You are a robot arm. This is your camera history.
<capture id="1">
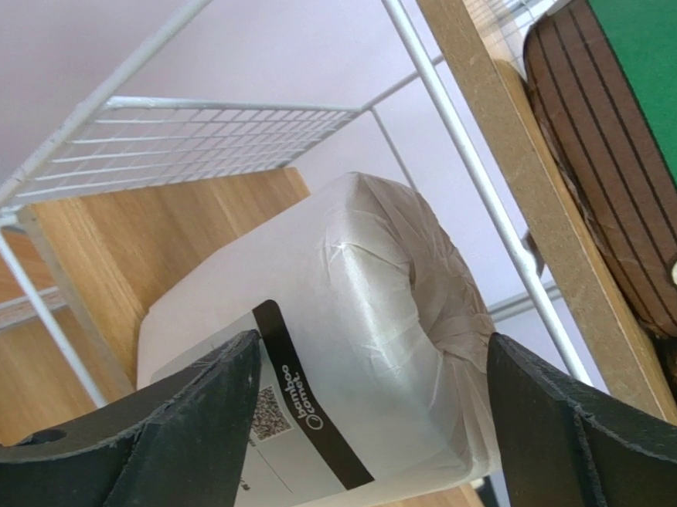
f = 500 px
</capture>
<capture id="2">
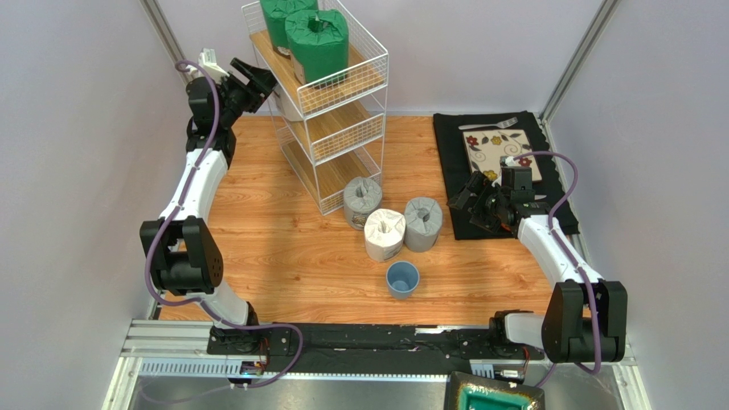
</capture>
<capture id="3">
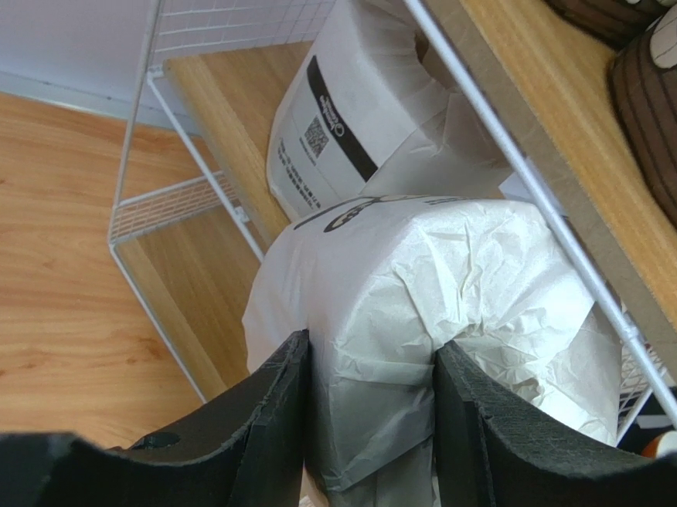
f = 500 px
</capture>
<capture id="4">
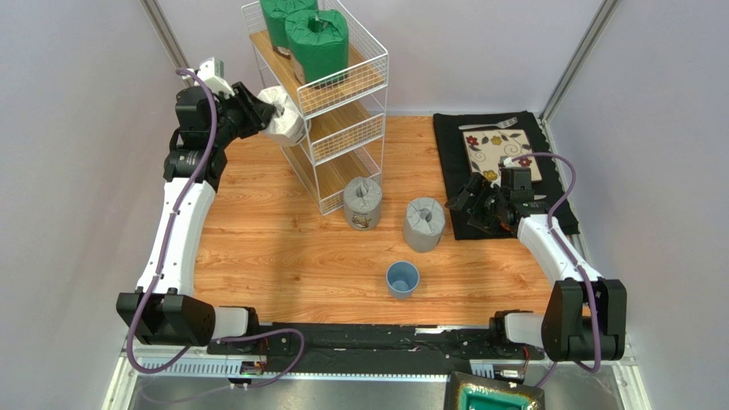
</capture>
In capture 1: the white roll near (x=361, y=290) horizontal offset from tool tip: 0.3 cm left.
